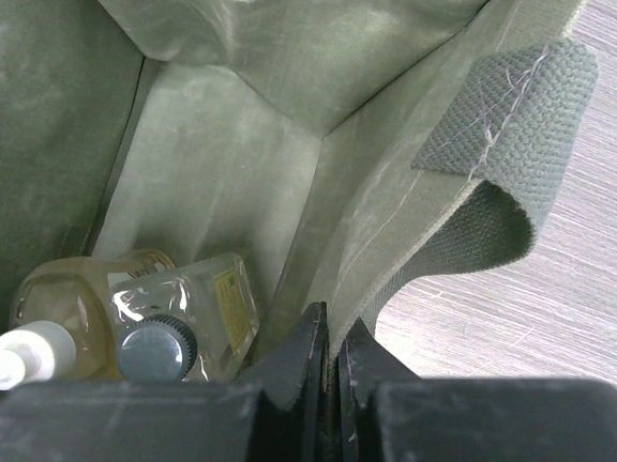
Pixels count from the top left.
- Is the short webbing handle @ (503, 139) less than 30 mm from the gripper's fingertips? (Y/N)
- N
